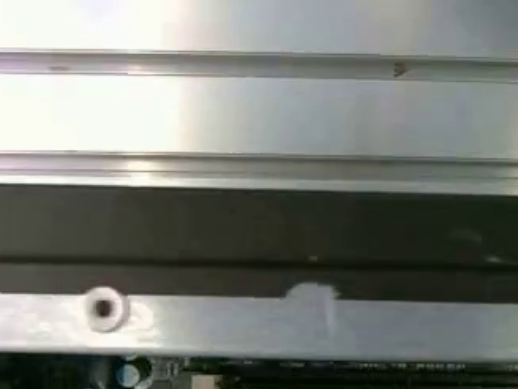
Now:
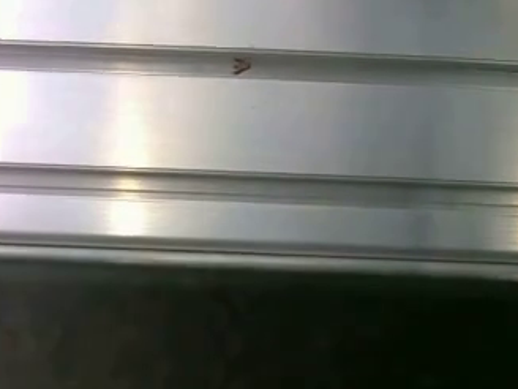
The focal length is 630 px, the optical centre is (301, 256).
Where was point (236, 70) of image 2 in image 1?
[396, 73]
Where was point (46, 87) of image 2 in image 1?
[243, 90]
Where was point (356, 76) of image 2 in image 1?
[496, 78]
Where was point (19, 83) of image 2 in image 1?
[221, 86]
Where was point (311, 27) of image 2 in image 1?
[460, 37]
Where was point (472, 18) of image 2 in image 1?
out of view
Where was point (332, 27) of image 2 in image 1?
[477, 37]
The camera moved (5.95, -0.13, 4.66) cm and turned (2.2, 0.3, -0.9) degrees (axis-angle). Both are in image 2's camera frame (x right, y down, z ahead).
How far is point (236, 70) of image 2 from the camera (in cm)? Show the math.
In image 1: (396, 73)
Lens distortion: small
Without the rotation = (396, 73) rotated by (-2.2, -0.3, 0.9) degrees = (394, 101)
Disparity in x = 394 - 236 = 158 px
Pixels from centre = 394 - 301 = 93 px
Depth = (focal length · move right - pixels from centre · move ahead) / disparity = (630 · 5.95 - 93 · 4.66) / 158 = (3748.5 - 433.38) / 158 = 3315.12 / 158 = 21.0 cm
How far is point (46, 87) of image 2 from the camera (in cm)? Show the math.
In image 1: (243, 90)
Lens distortion: small
Without the rotation = (243, 90) rotated by (-2.2, -0.3, 0.9) degrees = (243, 115)
Disparity in x = 243 - 46 = 197 px
Pixels from centre = 243 - 301 = -58 px
Depth = (focal length · move right - pixels from centre · move ahead) / disparity = (630 · 5.95 - (-58) · 4.66) / 197 = (3748.5 - (-270.28)) / 197 = 4018.78 / 197 = 20.4 cm
